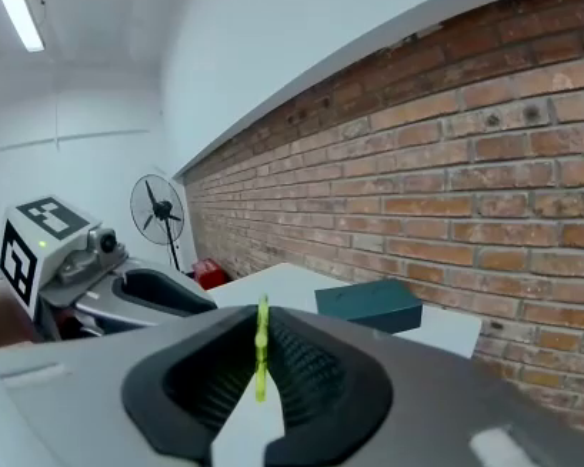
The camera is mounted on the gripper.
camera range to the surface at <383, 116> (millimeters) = 508
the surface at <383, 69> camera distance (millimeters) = 455
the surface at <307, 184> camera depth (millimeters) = 804
